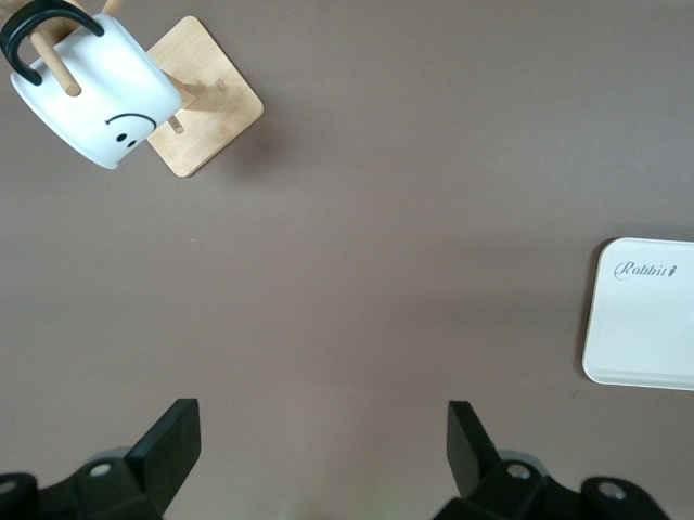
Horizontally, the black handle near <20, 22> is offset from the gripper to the left.
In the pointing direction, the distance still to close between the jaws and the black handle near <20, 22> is 133 mm.
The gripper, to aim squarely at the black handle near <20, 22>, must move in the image up.
